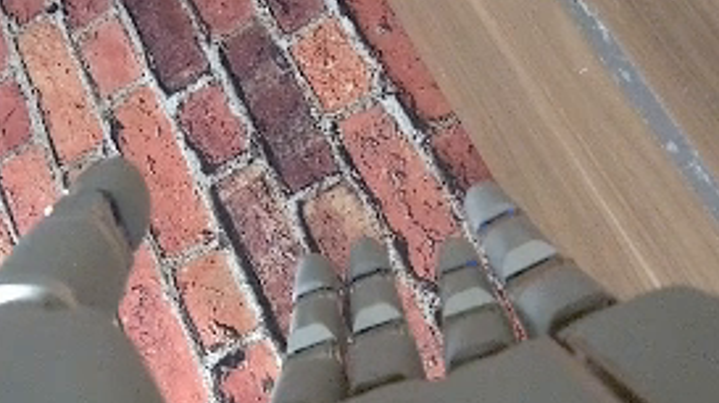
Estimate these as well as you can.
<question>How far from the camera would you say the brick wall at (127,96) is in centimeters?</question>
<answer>62.2 centimeters.</answer>
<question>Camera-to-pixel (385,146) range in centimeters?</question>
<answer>57.5 centimeters.</answer>
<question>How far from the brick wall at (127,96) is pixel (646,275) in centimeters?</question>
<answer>51.4 centimeters.</answer>
